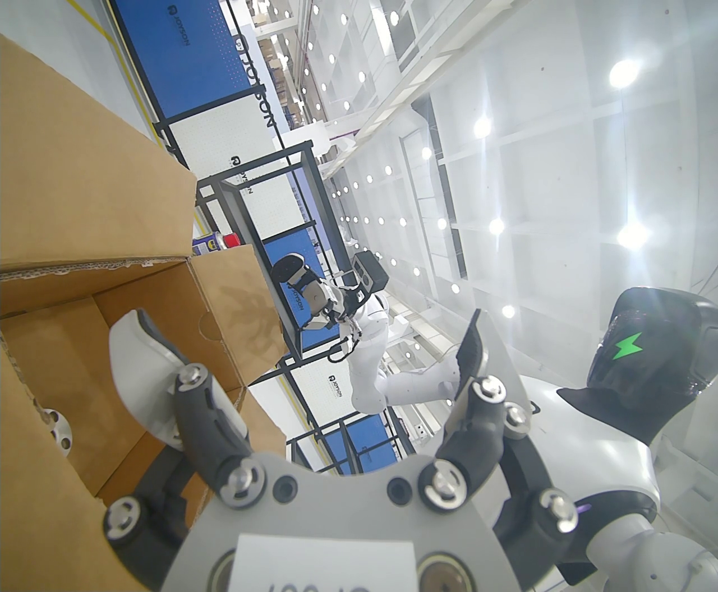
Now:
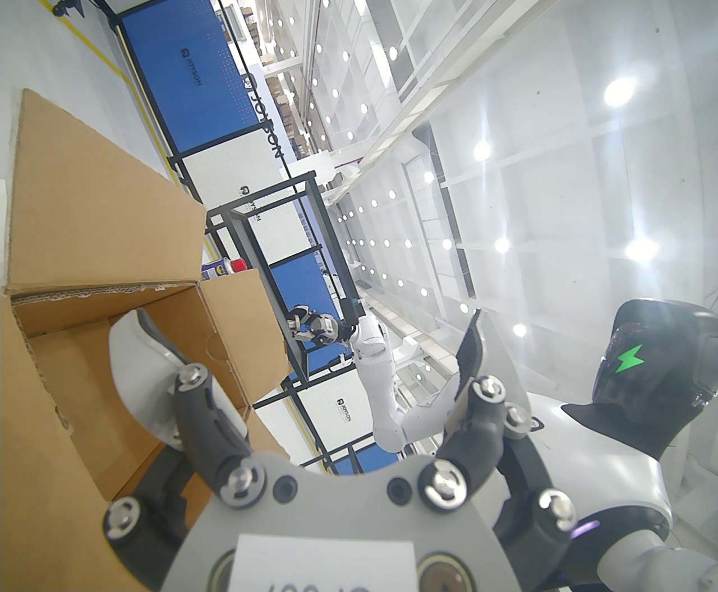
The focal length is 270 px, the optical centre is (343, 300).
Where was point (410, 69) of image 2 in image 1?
[411, 37]
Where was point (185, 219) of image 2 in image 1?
[175, 190]
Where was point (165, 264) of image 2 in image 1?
[152, 238]
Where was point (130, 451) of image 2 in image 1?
[122, 434]
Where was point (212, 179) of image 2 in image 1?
[201, 147]
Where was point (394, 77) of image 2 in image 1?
[394, 44]
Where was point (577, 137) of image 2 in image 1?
[579, 117]
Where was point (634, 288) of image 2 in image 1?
[624, 274]
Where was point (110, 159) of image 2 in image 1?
[87, 116]
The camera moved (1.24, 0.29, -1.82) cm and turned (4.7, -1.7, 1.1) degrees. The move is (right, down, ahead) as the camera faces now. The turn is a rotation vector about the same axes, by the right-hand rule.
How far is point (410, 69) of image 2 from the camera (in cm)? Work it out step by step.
Same point in image 1: (411, 37)
Lens distortion: too large to triangulate
Estimated depth ≈ 530.9 cm
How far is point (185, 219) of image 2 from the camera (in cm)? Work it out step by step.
Same point in image 1: (175, 190)
Lens distortion: small
With the camera's turn undone = (175, 190) rotated by (-4.7, 1.7, -1.1) degrees = (189, 220)
Disparity in x = 189 - 185 = 4 px, too small to triangulate
Estimated depth ≈ 34.7 cm
